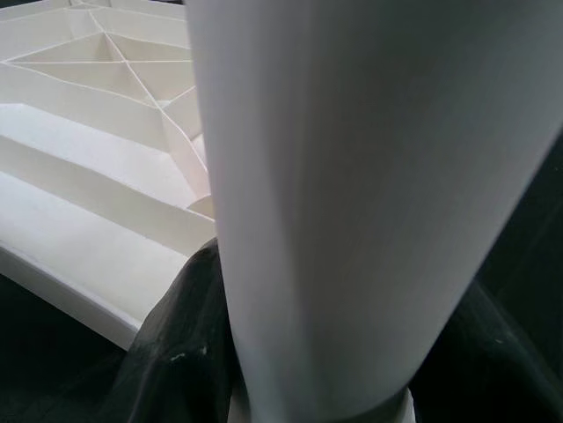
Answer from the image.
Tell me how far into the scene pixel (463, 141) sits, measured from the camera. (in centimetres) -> 4.8cm
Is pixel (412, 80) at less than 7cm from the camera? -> yes
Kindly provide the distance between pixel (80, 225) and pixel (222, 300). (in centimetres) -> 13.2cm
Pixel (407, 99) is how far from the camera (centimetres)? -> 4.5cm
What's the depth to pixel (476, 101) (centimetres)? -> 4.6cm
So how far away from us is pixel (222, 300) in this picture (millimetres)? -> 61mm
